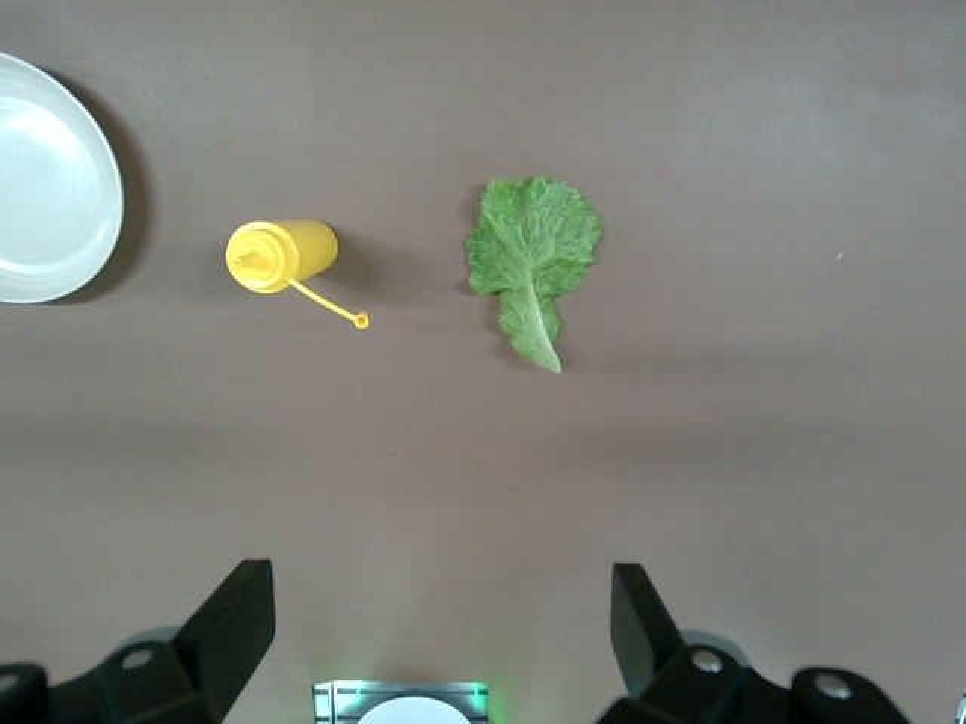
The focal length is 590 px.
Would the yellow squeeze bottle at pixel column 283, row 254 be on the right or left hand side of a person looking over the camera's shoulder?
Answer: left
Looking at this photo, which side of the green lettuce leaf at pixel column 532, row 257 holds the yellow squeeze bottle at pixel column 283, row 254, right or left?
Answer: left
